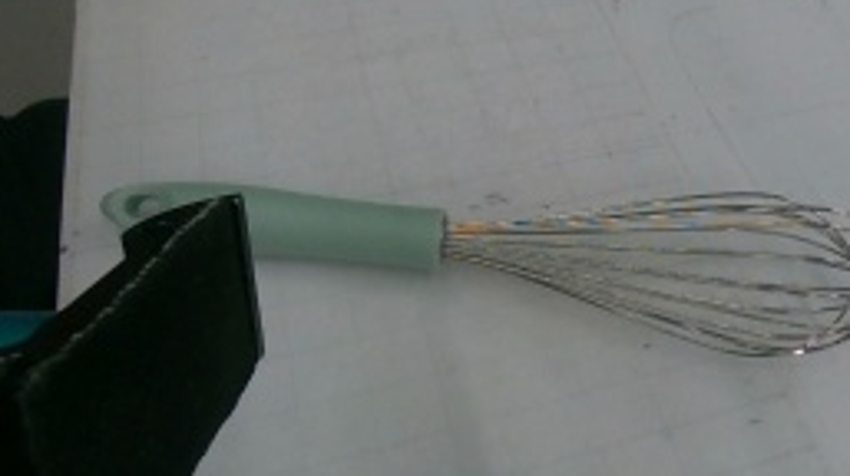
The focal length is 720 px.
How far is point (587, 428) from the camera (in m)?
0.240
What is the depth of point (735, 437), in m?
0.242
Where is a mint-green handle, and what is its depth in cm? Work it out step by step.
Position in the image: (302, 226)
Edge pixels: (268, 257), (277, 188)
Apparent span = √((277 - 268)² + (257 - 188)²) = 70 px
Real span ≈ 2.5 cm
Distance = focal length × real span / apparent span = 720 × 2.5 / 70 = 25.7 cm
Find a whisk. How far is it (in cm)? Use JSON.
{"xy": [755, 272], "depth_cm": 28.2}
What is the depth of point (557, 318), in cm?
26.3
